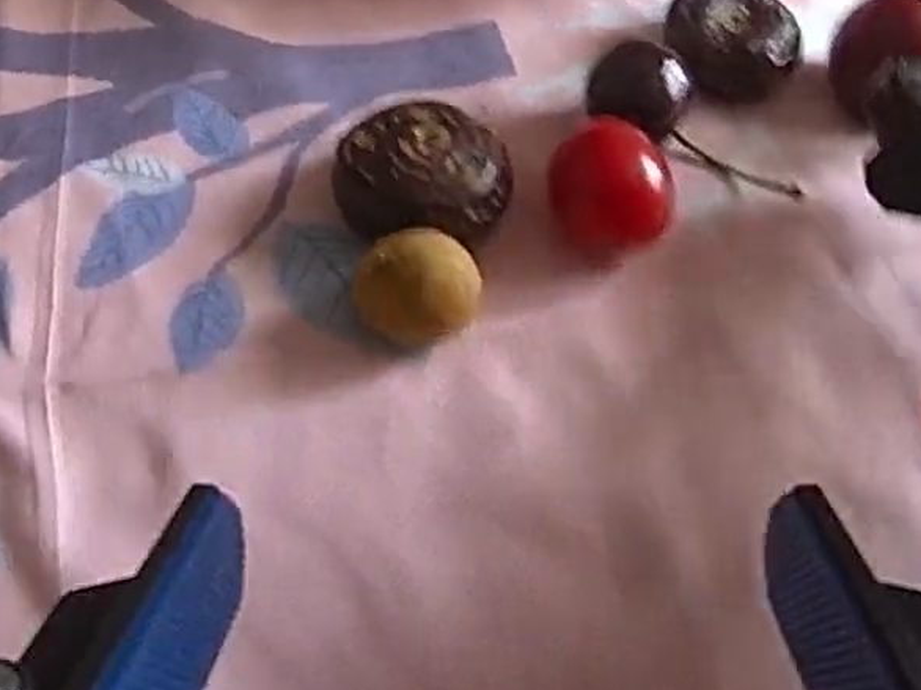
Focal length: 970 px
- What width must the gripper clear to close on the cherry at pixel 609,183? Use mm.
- 27 mm
